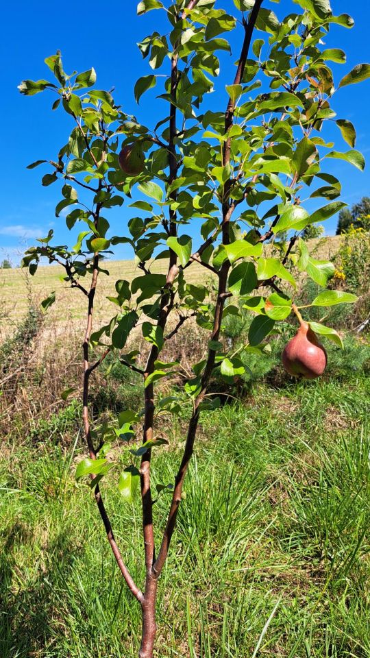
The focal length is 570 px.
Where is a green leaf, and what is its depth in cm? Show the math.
Location: (334, 298)
Edge pixels: (311, 302), (357, 297)
Span in pixels = √((357 - 311)² + (302 - 297)²) = 46 px
Real span ≈ 6.6 cm
Distance from the camera = focal length × real span / span in pixels = 570 × 6.6 / 46 = 81.8 cm
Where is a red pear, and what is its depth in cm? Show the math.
Location: (304, 354)
Edge pixels: (302, 320), (306, 378)
Span in pixels = √((306 - 302)² + (378 - 320)²) = 58 px
Real span ≈ 8.9 cm
Distance from the camera = focal length × real span / span in pixels = 570 × 8.9 / 58 = 87.5 cm
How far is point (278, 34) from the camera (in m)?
1.002
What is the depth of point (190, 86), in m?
0.930
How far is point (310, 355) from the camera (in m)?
0.855
